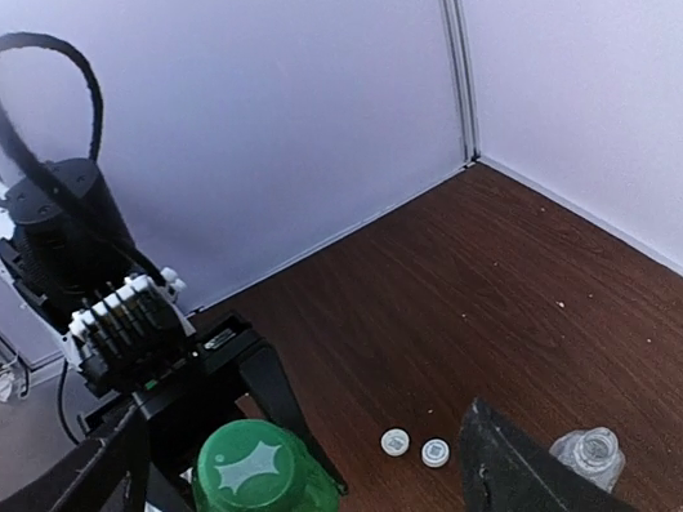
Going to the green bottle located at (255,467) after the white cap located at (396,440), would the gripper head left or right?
left
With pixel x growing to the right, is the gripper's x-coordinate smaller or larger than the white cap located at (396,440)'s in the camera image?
smaller
